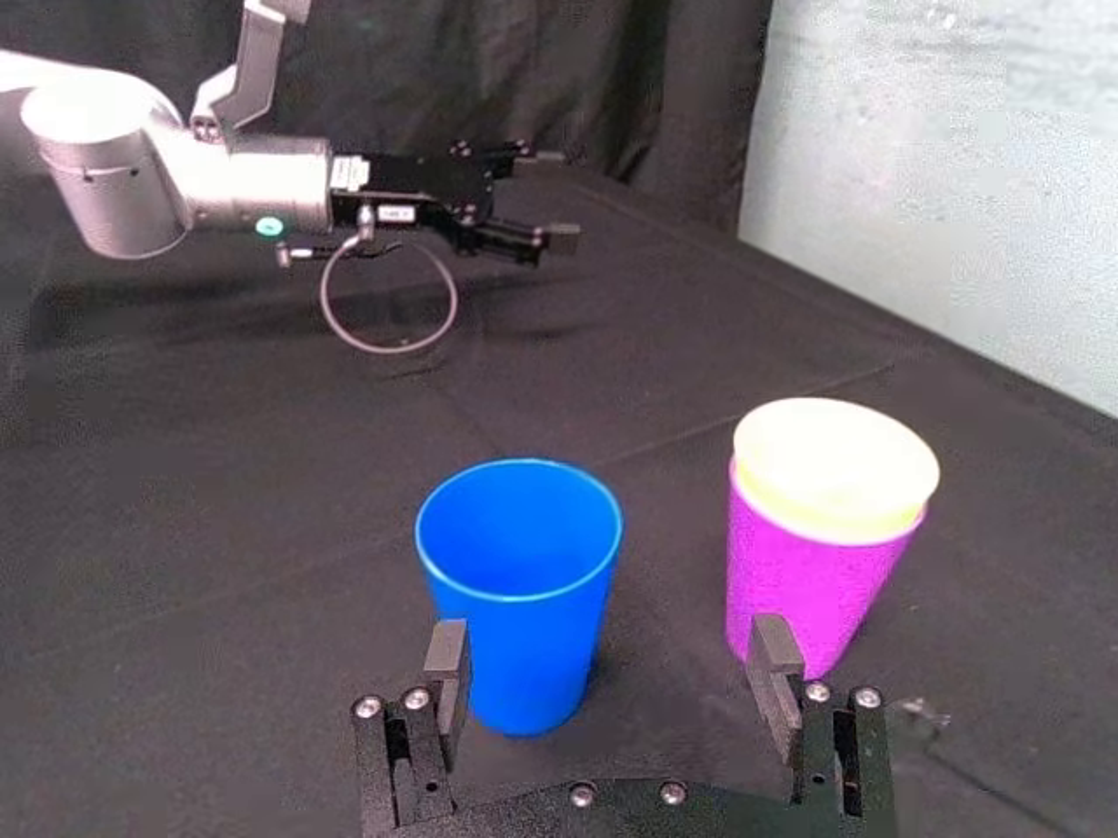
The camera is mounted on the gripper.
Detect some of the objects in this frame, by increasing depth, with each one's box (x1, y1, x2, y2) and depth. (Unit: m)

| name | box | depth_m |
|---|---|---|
| purple plastic cup | [725, 400, 938, 679] | 0.215 |
| yellow plastic cup | [734, 398, 940, 545] | 0.221 |
| blue plastic cup | [416, 459, 624, 737] | 0.256 |

